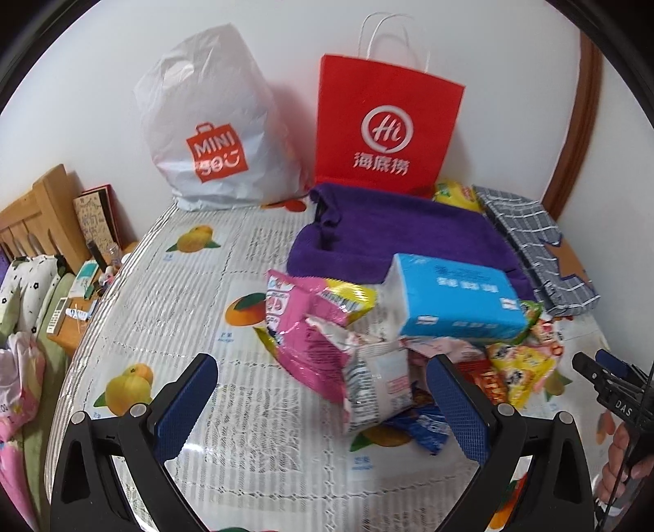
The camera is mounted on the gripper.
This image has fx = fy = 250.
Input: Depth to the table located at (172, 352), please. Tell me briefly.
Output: The range from the camera to the table located at (172, 352) is 215 mm.
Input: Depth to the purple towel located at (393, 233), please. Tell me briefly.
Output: The range from the camera to the purple towel located at (393, 233) is 389 mm.
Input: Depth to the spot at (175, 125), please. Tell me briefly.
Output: The range from the camera to the spot at (175, 125) is 281 mm.
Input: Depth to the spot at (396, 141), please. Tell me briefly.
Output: The range from the camera to the spot at (396, 141) is 360 mm.
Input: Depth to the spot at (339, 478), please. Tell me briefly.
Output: The range from the camera to the spot at (339, 478) is 150 mm.
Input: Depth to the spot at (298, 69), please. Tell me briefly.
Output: The range from the camera to the spot at (298, 69) is 342 mm.
